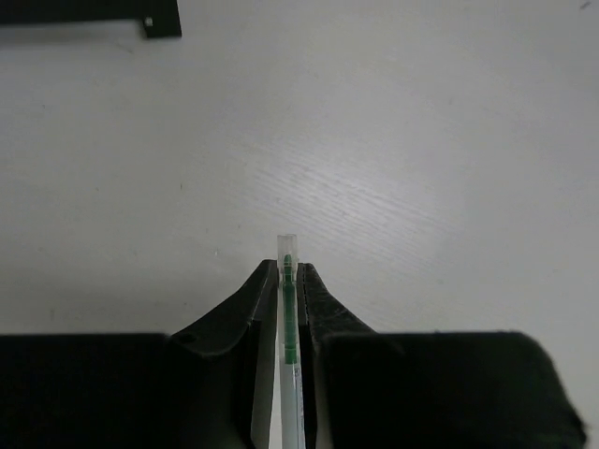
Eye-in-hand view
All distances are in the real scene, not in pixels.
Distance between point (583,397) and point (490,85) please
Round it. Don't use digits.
Twenty-three centimetres
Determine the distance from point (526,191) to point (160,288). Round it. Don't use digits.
Twenty-five centimetres
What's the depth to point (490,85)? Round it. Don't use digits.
Twenty-five centimetres
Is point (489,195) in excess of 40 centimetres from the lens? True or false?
False
